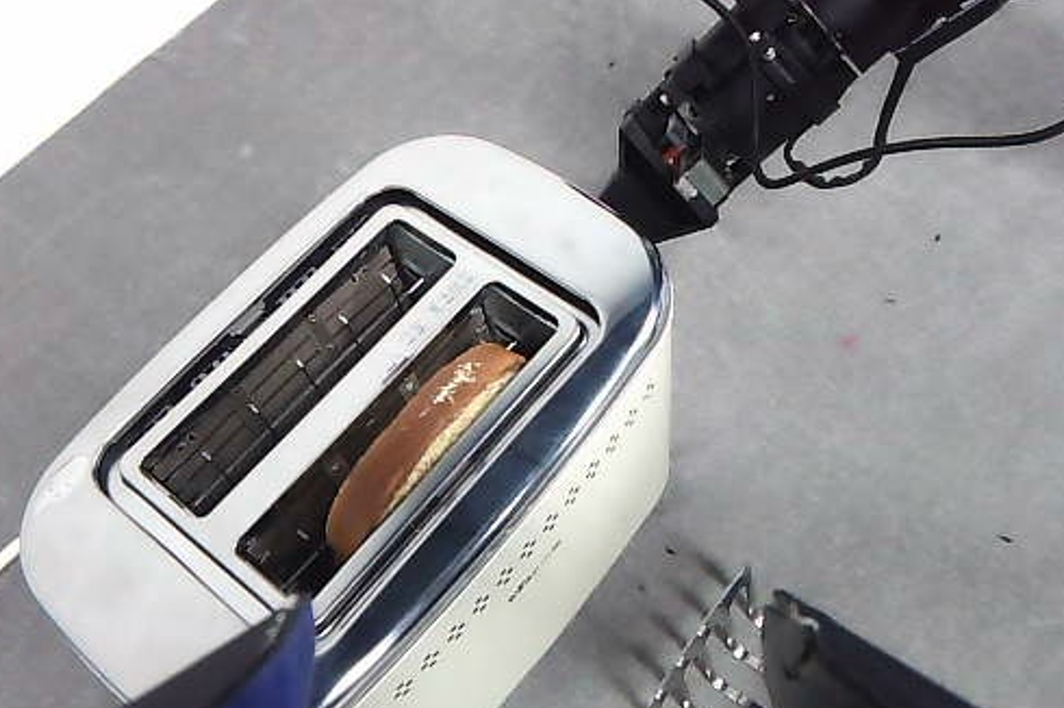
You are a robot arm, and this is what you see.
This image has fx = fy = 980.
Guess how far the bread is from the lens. 0.36 m.
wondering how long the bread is 0.10 m.
